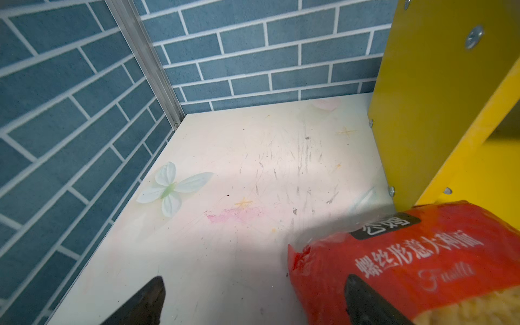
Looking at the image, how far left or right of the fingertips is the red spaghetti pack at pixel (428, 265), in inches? right: 4.1 inches
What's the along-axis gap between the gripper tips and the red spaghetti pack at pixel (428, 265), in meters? 0.010 meters
